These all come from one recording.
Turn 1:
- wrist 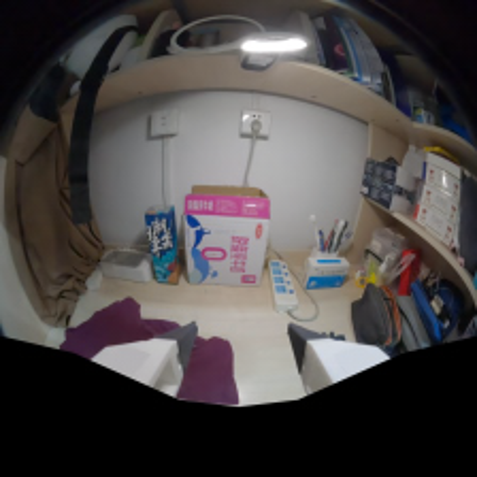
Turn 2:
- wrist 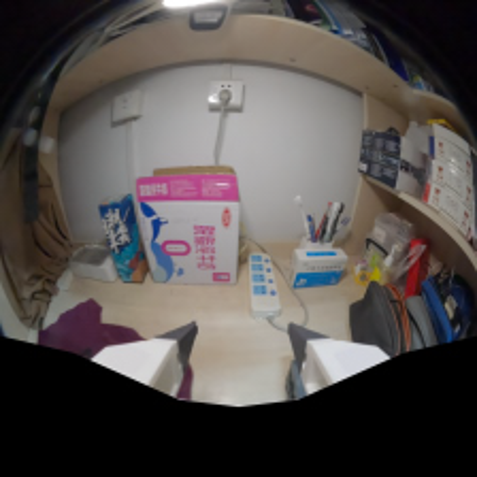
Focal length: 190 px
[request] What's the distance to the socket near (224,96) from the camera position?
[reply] approx. 14.1 inches
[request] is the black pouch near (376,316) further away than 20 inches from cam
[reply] no
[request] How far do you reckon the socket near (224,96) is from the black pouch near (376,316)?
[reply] approx. 23.4 inches
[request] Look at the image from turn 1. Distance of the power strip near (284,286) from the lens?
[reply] approx. 20.7 inches
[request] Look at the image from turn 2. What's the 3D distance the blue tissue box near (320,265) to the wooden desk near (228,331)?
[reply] approx. 10.6 inches
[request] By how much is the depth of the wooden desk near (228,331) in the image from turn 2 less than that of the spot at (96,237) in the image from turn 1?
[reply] 5.0 inches
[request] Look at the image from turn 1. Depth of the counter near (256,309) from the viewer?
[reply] approx. 19.0 inches
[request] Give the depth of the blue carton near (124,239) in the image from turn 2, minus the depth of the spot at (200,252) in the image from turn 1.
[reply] -5.0 inches
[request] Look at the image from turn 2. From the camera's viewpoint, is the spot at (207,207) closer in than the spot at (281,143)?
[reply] yes
